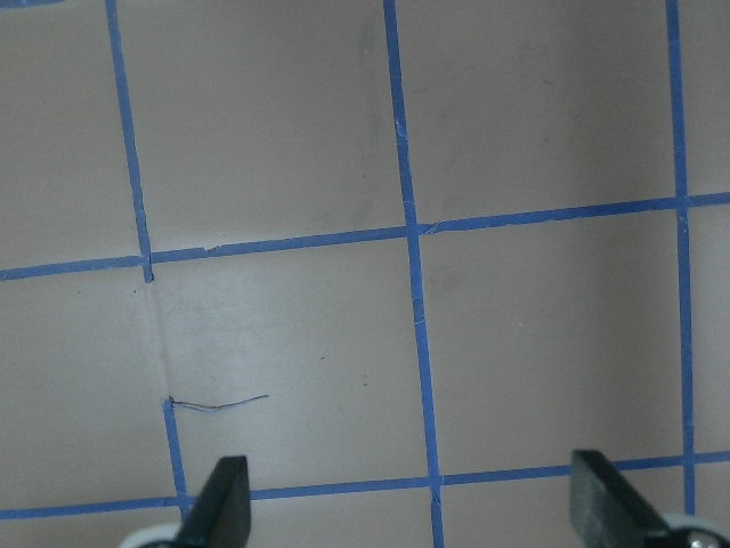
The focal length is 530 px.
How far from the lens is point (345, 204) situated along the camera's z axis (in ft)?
1.562

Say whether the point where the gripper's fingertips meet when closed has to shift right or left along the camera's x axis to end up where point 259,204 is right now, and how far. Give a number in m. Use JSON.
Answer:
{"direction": "left", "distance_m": 0.109}

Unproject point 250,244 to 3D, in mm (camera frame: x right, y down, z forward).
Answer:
(-107, -27, 484)

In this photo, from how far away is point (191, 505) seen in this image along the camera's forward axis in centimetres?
51.8

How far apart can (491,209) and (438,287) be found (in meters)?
0.083

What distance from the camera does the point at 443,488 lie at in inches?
19.94

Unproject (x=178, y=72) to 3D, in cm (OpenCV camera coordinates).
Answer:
(-16.6, -17.7, 46.7)

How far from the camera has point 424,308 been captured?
19.11 inches

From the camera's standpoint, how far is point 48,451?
516mm

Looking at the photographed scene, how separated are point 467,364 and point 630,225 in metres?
0.190

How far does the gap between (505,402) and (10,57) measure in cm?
54.6

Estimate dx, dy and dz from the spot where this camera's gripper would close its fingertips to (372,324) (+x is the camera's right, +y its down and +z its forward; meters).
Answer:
(-0.007, -0.011, 0.329)

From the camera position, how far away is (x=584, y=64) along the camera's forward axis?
17.85 inches

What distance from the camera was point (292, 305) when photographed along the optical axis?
48.9cm

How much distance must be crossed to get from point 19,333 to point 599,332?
1.776 feet

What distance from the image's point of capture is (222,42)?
462mm

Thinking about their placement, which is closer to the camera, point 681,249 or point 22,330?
point 681,249

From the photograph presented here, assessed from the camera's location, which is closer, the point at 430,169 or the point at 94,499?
the point at 430,169

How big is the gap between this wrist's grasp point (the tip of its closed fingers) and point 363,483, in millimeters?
377

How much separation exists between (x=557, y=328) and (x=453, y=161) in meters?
0.178

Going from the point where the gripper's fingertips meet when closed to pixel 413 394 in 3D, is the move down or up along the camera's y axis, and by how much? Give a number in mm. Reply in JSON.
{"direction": "down", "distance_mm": 55}

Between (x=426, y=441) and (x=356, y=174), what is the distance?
0.257 m

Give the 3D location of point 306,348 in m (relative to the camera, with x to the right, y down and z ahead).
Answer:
(-0.057, 0.070, 0.494)

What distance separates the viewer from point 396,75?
1.511 ft

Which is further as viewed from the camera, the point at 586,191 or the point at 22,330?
the point at 22,330
